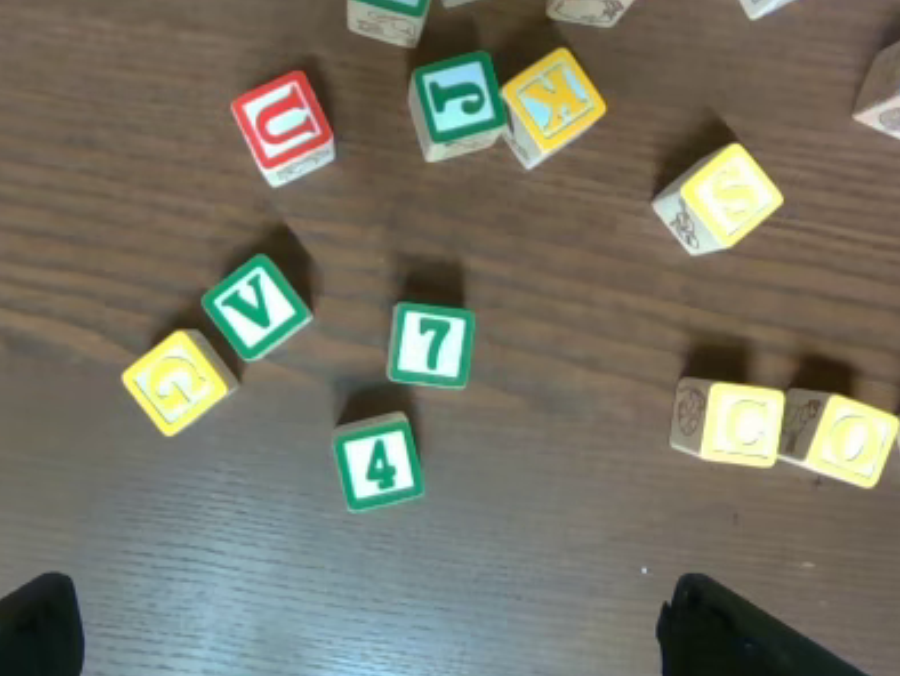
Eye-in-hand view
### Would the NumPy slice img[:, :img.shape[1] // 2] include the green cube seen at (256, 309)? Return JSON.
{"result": "yes"}

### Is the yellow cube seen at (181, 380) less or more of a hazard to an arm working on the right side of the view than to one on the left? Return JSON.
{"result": "less"}

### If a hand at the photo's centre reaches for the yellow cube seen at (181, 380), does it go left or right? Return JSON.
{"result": "left"}

